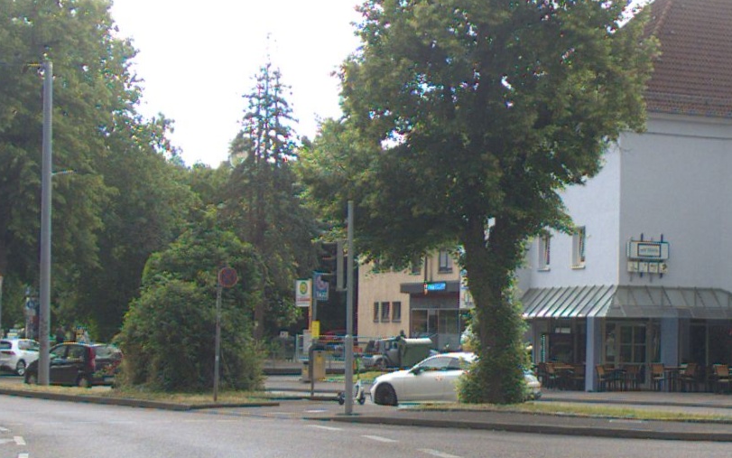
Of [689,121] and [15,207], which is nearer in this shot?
[689,121]

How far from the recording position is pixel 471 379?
1189 inches

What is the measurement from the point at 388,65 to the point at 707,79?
2540cm

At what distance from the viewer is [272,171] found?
74449 mm

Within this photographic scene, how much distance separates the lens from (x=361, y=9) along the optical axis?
3027 cm

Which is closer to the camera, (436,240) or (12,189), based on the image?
(436,240)

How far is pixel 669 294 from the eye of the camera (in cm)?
4769

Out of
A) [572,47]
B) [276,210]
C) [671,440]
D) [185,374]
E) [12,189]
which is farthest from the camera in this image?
[276,210]

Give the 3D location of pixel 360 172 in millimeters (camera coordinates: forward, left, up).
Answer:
(30428, 90, 1119)

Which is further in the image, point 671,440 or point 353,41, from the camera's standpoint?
point 353,41

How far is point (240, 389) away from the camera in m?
37.1

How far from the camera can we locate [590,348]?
49.1 metres

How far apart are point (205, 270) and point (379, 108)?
10.5 meters

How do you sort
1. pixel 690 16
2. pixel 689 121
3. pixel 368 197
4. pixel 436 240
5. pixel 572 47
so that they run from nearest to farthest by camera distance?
1. pixel 572 47
2. pixel 436 240
3. pixel 368 197
4. pixel 689 121
5. pixel 690 16

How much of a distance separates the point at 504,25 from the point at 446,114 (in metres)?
2.57

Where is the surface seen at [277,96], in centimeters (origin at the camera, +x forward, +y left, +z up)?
(7654, 449, 649)

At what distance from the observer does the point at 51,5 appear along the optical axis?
67263 millimetres

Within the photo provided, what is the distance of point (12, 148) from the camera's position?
62722mm

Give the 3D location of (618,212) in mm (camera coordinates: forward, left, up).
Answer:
(47483, -8300, 511)

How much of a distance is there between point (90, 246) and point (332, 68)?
148 feet

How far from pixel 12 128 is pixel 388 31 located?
3488cm

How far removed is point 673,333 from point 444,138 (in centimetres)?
1994

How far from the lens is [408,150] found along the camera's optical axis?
30070 mm
